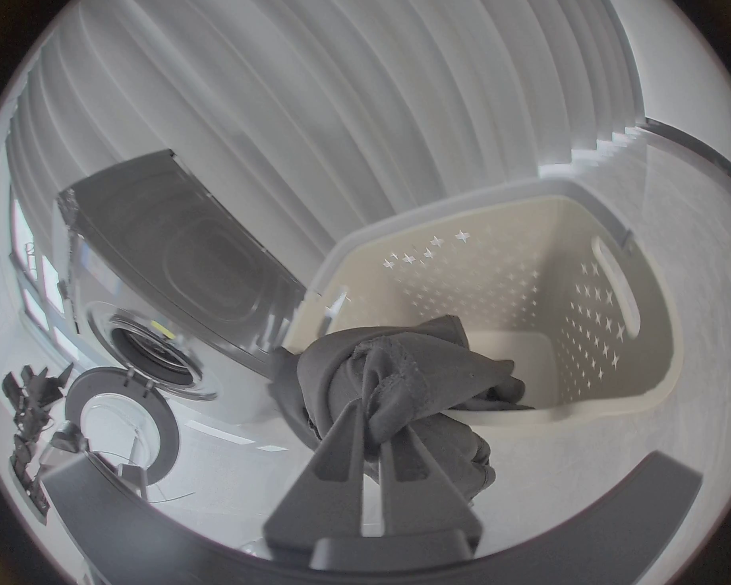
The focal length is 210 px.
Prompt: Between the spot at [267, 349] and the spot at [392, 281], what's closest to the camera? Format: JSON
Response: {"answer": "spot at [392, 281]"}

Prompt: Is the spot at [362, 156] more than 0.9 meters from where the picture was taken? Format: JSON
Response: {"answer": false}

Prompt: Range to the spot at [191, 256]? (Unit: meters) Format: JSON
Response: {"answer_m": 0.385}

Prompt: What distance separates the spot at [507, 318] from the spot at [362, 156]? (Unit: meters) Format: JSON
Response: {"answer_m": 0.572}

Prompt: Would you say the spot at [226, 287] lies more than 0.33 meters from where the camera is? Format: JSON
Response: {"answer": true}

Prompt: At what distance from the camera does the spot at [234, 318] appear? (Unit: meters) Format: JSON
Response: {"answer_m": 0.431}

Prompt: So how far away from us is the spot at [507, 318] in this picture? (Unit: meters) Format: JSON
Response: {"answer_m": 0.386}

